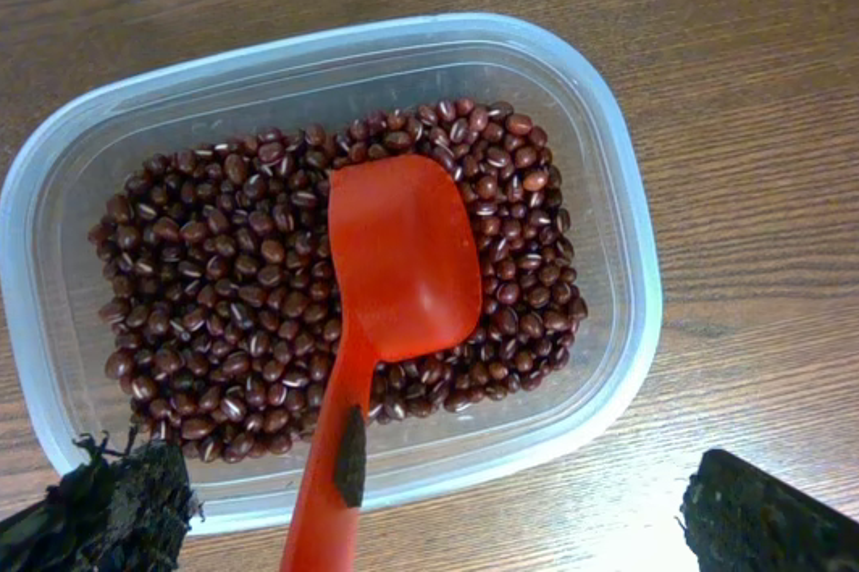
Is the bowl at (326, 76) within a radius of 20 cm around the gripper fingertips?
Yes

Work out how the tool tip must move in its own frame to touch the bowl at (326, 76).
3.2 cm to the left, then 6.3 cm up, then 7.5 cm forward

